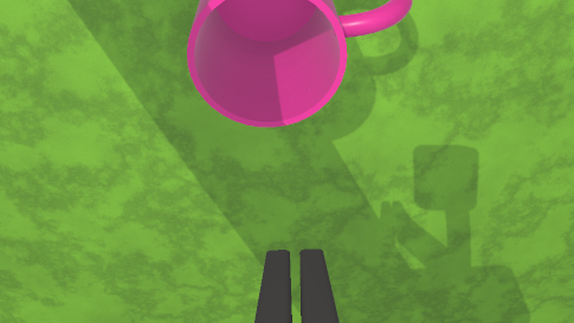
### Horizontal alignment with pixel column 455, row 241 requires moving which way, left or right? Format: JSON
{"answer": "right"}

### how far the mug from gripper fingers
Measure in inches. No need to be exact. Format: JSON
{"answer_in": 8}

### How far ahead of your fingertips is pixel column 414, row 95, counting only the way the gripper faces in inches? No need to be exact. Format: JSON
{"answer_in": 8}

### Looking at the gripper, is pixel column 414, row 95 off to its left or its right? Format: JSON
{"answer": "right"}

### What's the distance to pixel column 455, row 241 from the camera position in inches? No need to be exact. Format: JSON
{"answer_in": 16}

